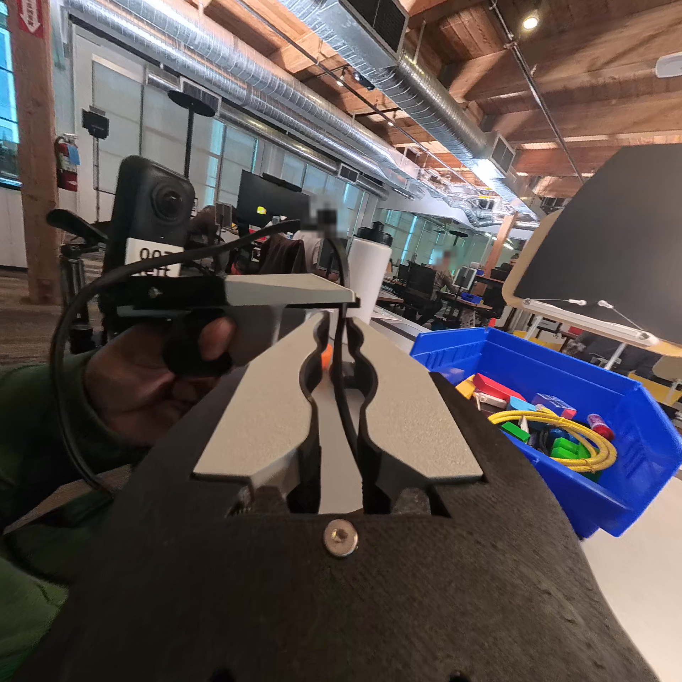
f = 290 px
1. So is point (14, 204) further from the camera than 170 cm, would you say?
yes
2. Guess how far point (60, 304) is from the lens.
approx. 231 cm
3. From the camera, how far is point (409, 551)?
approx. 5 cm
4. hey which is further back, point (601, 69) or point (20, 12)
point (601, 69)
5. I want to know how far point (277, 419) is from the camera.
approx. 8 cm
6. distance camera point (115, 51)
approx. 411 cm
